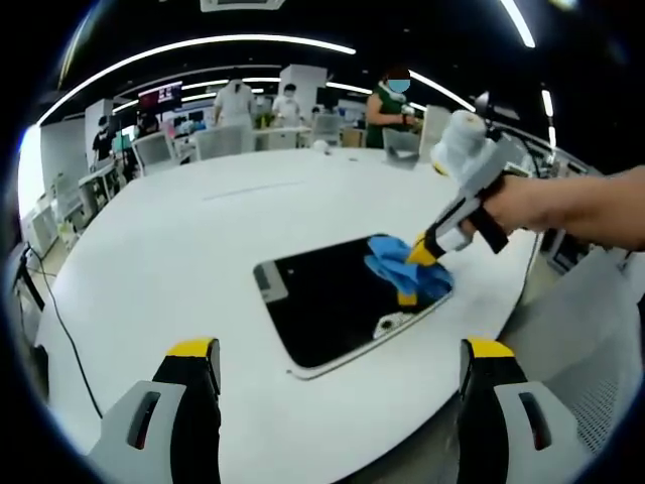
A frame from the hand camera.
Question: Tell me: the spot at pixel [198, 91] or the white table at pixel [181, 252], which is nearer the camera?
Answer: The white table at pixel [181, 252]

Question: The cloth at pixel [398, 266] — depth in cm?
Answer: About 27.5 cm

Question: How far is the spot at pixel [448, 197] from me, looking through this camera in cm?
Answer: About 64.6 cm

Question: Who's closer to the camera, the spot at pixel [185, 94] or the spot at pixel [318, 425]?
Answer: The spot at pixel [318, 425]

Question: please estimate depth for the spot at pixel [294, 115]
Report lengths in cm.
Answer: About 327.1 cm

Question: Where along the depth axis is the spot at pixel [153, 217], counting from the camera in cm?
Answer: About 37.6 cm

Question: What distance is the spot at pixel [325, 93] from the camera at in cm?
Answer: About 366.7 cm

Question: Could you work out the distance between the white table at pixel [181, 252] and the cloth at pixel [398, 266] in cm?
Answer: About 33.2 cm

